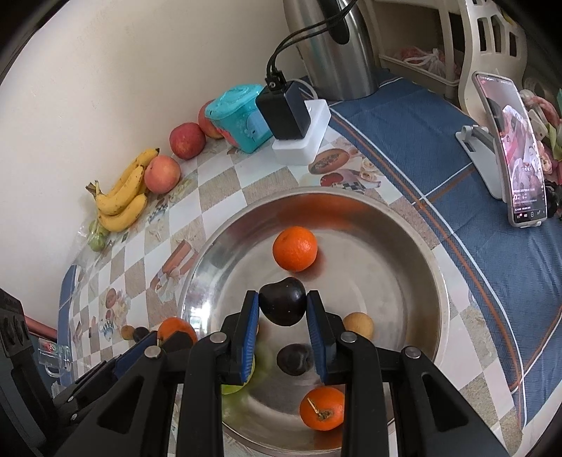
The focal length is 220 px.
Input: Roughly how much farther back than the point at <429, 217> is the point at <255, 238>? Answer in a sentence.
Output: The depth of the point at <255, 238> minus the depth of the point at <429, 217> comes out to 0.054m.
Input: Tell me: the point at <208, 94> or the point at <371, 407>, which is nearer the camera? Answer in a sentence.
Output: The point at <208, 94> and the point at <371, 407> differ in depth, and the closer of them is the point at <371, 407>.
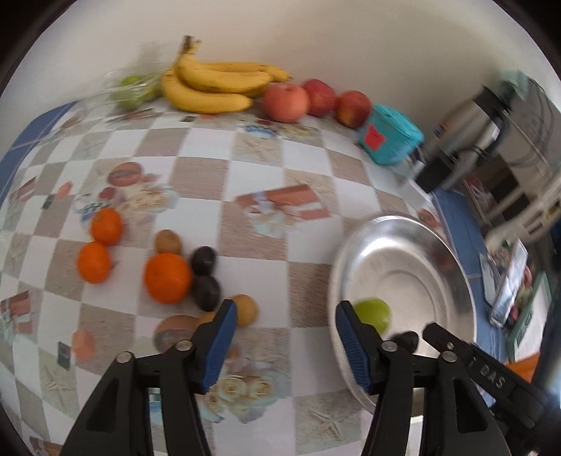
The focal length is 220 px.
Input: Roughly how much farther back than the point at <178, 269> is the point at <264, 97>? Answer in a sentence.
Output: The depth of the point at <264, 97> minus the depth of the point at <178, 269> comes out to 0.137m.
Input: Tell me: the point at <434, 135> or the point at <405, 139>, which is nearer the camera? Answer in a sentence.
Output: The point at <434, 135> and the point at <405, 139> differ in depth, and the closer of them is the point at <405, 139>.
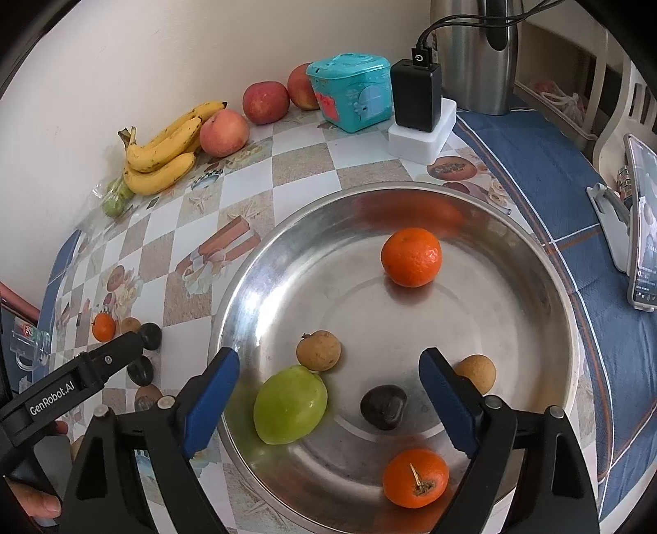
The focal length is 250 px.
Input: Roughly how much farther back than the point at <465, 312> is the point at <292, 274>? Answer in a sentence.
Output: The depth of the point at <292, 274> minus the depth of the point at <465, 312> comes out to 0.036m.
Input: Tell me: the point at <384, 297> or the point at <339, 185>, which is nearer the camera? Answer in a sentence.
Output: The point at <384, 297> and the point at <339, 185> differ in depth, and the closer of them is the point at <384, 297>.
